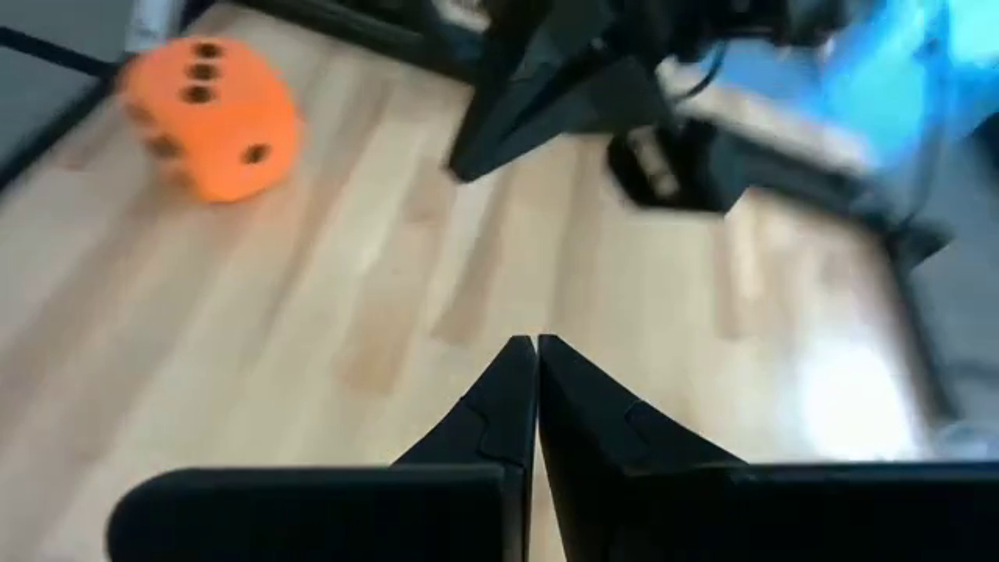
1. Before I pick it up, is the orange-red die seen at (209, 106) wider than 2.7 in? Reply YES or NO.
YES.
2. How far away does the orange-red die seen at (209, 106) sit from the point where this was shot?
Estimated at 31.0 cm.
